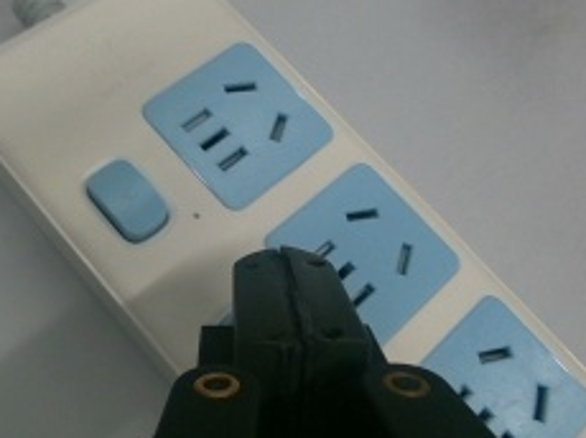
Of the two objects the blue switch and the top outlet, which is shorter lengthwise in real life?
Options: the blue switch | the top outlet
the blue switch
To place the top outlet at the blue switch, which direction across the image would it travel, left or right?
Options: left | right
left
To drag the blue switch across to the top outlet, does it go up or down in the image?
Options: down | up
up
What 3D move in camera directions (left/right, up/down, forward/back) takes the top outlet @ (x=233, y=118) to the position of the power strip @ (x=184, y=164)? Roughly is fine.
1cm to the left, 1cm down and 0cm back
